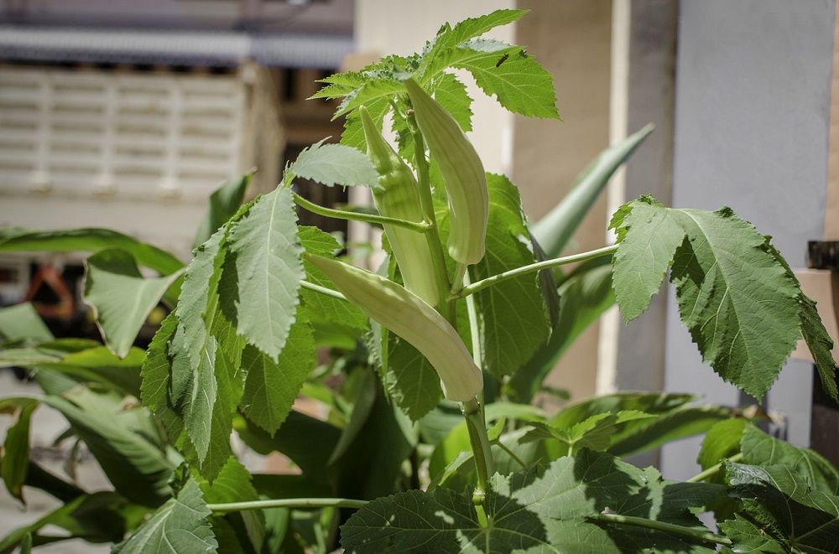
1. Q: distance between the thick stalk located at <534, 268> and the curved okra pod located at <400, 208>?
Around 10.4 cm.
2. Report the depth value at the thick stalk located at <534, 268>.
Around 66.4 cm.
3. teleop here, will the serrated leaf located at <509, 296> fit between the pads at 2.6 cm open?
No.
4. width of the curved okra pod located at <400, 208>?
Around 2.8 cm.
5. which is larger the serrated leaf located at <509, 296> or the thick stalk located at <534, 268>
The serrated leaf.
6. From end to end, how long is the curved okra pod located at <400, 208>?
Around 15.1 cm.
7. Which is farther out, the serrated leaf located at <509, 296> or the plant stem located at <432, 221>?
The serrated leaf.
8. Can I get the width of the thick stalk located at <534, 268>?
Around 0.5 cm.
